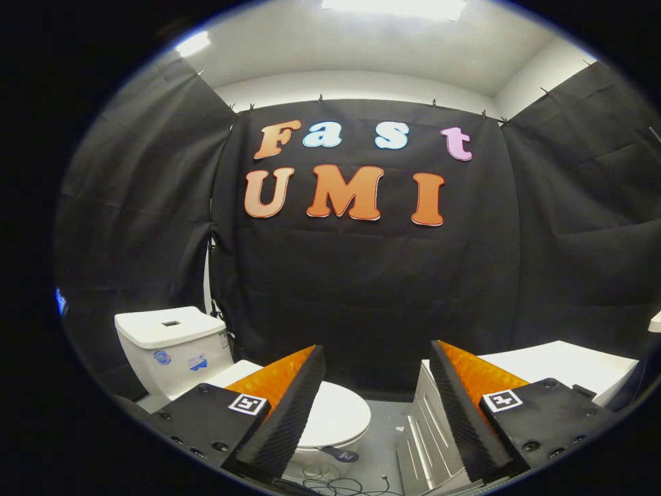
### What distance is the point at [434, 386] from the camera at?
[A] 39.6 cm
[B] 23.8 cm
[A]

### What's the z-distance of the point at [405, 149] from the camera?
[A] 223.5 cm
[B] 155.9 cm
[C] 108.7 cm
[C]

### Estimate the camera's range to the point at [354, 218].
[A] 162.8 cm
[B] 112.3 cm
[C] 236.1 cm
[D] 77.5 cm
[B]

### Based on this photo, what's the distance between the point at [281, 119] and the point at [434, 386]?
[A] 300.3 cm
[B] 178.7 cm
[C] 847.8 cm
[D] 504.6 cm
[B]

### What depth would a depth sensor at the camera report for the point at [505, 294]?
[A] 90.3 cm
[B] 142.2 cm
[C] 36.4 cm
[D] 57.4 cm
[A]

